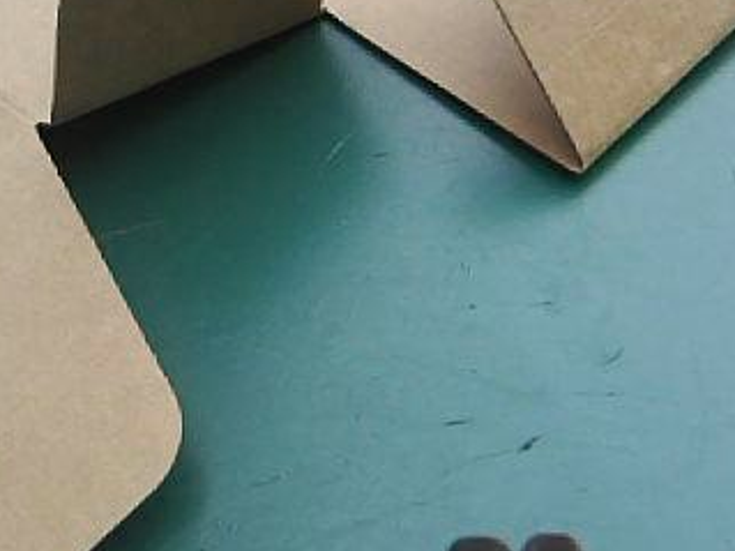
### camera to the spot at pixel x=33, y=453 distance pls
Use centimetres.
Looking through the camera, the spot at pixel x=33, y=453 is about 27.7 cm away.

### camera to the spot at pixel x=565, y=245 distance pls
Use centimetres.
Looking through the camera, the spot at pixel x=565, y=245 is about 30.5 cm away.

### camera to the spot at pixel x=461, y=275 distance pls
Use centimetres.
Looking through the camera, the spot at pixel x=461, y=275 is about 30.2 cm away.

